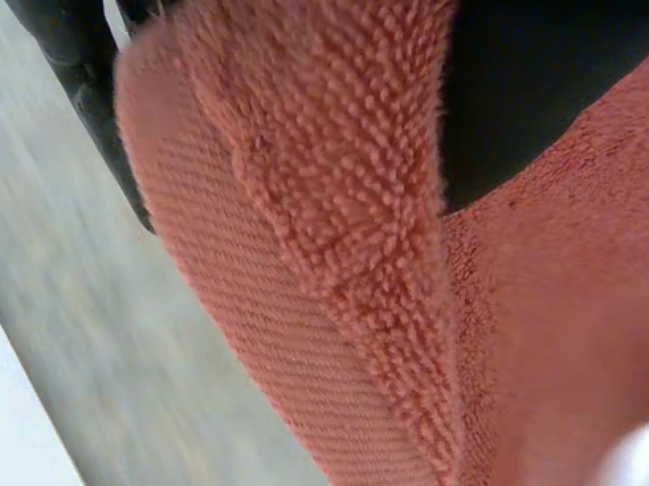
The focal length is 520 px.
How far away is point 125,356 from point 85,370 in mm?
43

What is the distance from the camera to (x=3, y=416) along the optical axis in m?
0.500

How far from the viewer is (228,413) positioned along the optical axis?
532mm

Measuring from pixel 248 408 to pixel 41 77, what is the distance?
424 mm

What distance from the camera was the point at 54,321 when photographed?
53.4 centimetres

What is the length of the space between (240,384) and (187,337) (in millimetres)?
74

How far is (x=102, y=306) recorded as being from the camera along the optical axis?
1.762 feet

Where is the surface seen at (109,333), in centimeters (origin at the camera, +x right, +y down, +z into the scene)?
(-22.4, 9.4, 53.5)

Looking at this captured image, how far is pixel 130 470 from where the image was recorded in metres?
0.524

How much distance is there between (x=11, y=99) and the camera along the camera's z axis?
1.814 ft

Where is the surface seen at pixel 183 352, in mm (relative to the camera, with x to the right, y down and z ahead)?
(-146, 114, 536)

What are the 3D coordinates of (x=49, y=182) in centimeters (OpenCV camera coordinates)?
(-29.6, -6.6, 54.7)

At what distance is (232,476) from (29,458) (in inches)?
7.70

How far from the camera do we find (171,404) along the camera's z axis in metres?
0.531

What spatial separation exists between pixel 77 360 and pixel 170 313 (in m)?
0.107

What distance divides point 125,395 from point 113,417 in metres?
0.025

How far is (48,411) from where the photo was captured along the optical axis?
52.7cm

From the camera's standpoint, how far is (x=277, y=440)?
1.744 ft
